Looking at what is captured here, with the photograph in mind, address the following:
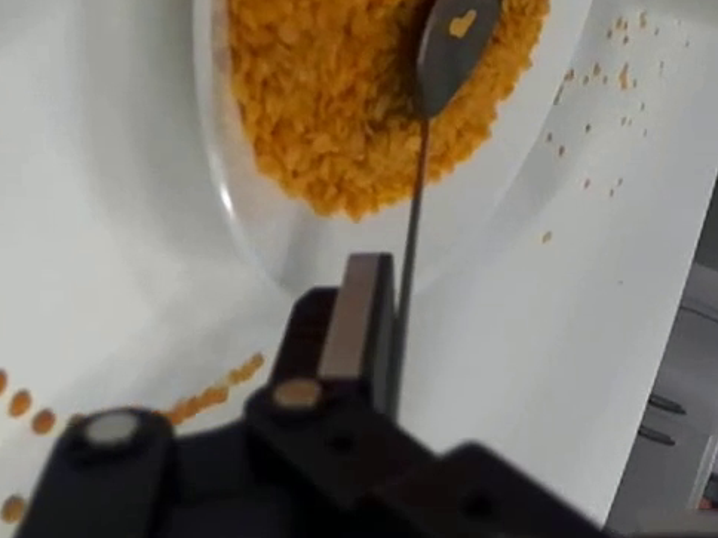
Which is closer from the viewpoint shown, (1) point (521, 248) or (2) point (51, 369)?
(2) point (51, 369)

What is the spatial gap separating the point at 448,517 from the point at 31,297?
93 mm

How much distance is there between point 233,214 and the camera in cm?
16.7

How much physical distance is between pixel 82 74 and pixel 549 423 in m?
0.424

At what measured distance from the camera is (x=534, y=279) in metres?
0.417

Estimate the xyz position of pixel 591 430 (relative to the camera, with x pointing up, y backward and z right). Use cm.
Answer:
(-10.4, -65.8, 15.1)

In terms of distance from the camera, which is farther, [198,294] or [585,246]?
[585,246]

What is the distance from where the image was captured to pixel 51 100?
14.9 centimetres

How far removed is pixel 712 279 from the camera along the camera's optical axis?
85.77 inches

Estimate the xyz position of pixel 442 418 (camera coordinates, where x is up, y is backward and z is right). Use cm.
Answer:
(-5.3, -37.1, 3.1)

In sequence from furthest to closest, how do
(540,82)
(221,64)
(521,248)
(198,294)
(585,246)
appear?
(585,246) → (521,248) → (540,82) → (198,294) → (221,64)

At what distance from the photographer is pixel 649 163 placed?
546mm

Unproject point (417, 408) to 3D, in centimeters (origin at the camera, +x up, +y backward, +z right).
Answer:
(-4.6, -34.3, 2.0)

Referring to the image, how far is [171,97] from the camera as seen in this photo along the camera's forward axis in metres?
0.172

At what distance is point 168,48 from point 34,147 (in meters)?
0.029

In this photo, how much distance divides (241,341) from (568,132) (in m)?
0.207

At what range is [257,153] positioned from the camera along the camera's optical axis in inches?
7.29

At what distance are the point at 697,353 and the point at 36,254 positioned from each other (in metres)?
2.228

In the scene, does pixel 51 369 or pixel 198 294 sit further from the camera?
pixel 198 294

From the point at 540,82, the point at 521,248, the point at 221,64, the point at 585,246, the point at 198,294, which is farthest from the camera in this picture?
the point at 585,246

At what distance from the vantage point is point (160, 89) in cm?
16.9

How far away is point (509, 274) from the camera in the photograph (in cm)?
38.1

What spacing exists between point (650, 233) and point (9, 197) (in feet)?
1.706
